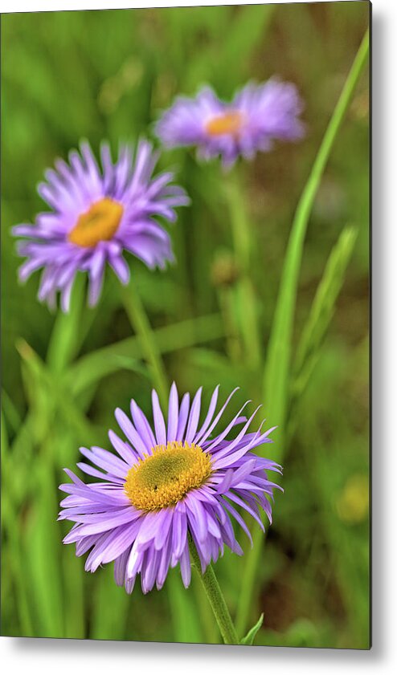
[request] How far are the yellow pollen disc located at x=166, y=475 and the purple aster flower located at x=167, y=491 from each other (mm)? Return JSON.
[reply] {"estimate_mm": 4}
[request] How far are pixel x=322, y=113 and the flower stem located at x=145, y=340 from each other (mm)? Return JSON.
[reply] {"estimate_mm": 63}
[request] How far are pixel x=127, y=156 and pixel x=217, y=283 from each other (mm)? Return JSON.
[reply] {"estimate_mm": 35}
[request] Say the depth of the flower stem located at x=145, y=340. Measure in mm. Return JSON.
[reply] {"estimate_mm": 318}
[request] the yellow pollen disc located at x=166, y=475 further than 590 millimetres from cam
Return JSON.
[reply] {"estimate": false}
